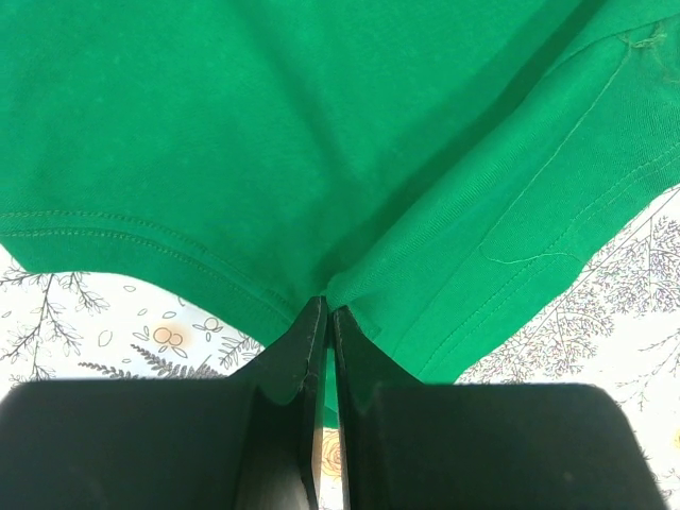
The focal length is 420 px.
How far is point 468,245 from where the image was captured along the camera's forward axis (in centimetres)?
17.6

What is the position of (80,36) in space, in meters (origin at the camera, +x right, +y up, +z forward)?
(-0.087, 0.077, 0.142)

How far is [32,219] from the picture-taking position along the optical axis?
15.3 centimetres

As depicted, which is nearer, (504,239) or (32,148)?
(32,148)

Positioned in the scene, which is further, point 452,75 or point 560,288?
point 560,288

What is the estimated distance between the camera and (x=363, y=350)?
0.097 metres

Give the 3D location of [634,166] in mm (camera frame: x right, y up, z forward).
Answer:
(128, 39, 174)

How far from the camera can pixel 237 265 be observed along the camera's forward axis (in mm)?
177

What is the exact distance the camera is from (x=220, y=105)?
15.7cm

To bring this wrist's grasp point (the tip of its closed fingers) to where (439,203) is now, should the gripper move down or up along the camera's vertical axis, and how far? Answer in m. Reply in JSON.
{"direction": "up", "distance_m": 0.039}

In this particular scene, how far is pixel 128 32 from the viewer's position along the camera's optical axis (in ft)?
0.474

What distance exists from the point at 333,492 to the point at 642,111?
24.9 cm

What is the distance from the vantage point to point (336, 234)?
17.5 cm

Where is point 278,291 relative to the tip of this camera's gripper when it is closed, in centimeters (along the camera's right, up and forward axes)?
(-2.1, 0.4, 3.2)

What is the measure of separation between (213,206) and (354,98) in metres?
0.070

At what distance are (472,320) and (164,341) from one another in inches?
5.78

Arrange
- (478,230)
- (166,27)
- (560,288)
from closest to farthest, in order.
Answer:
(166,27) → (478,230) → (560,288)

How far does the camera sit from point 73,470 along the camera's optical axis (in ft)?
0.099

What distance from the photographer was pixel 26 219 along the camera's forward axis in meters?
0.152

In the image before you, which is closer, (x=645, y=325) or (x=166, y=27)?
(x=166, y=27)

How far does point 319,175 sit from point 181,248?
0.210 ft

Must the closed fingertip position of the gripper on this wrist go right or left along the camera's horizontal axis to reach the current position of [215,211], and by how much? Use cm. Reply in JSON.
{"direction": "left", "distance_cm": 4.6}

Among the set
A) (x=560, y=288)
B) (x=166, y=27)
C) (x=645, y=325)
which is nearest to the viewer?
(x=166, y=27)

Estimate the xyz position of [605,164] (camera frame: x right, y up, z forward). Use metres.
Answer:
(0.114, 0.040, 0.172)

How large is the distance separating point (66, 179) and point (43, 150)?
1.2 cm

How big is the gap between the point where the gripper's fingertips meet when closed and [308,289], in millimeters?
32
